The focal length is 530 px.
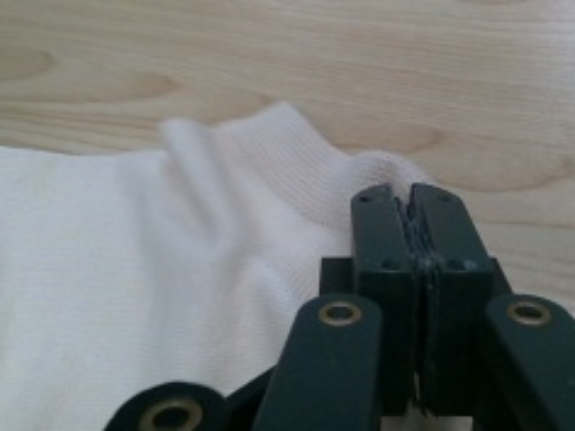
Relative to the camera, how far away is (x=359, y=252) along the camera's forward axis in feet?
0.265

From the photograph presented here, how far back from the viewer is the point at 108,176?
0.156 m

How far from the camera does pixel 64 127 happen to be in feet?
0.560

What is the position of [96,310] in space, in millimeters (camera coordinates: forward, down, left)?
(136, 23, 45)

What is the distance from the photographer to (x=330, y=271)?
8.9 centimetres

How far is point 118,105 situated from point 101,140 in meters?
0.013

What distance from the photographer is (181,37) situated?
178 mm

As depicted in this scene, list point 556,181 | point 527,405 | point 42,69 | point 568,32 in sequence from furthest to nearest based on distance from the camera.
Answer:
point 42,69, point 568,32, point 556,181, point 527,405

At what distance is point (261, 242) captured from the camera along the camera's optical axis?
12.3 cm

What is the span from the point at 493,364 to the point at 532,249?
5.6 centimetres

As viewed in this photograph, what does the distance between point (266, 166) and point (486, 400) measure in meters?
0.087

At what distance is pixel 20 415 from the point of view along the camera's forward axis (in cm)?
12.8

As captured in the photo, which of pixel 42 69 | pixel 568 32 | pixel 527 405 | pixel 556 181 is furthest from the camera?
pixel 42 69

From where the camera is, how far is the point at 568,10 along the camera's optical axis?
0.468ft

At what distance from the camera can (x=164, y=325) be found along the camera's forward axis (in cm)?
12.9

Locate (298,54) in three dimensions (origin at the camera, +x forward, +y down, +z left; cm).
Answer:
(16.1, -4.9, -0.4)

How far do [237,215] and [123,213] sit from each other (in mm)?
33

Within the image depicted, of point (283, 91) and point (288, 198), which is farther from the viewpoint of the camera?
point (283, 91)

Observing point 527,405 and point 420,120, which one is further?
point 420,120

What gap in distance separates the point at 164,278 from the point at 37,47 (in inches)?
4.34

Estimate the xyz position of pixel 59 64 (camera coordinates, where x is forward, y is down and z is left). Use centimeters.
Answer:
(18.7, -5.1, 7.5)

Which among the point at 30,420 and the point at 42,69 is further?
the point at 42,69
